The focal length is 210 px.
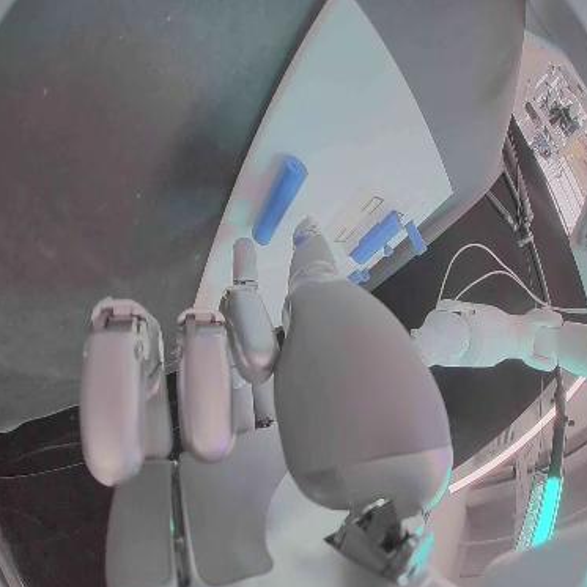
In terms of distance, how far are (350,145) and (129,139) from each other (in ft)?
0.403

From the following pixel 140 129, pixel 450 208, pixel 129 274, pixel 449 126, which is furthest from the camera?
pixel 450 208

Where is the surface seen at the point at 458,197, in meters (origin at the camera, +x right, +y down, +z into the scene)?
(0.360, -0.169, 0.366)

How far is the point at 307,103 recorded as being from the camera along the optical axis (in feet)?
0.287

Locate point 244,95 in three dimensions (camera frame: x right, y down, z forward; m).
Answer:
(-0.020, -0.068, 0.075)

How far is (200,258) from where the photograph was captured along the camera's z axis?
14.9cm

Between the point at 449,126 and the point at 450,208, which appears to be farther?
the point at 450,208

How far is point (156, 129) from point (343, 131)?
10.0 cm

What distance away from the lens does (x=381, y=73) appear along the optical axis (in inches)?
3.40

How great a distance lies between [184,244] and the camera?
129 millimetres

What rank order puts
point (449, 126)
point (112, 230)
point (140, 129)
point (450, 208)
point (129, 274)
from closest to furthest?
point (140, 129)
point (112, 230)
point (129, 274)
point (449, 126)
point (450, 208)

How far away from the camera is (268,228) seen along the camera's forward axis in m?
0.129

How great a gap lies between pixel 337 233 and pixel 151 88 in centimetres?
17.5

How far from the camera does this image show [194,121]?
7.2 centimetres

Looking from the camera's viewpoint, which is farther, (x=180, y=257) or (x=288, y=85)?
(x=180, y=257)

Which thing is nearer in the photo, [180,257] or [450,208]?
[180,257]

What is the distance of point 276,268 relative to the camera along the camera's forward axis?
0.709ft

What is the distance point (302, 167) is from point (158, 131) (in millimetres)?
73

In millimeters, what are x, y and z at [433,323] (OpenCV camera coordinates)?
(277, 46, 367)

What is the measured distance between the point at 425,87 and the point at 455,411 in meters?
1.228

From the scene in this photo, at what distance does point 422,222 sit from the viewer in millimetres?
376

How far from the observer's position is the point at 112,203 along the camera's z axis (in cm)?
7.4

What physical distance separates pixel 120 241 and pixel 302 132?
0.363 feet
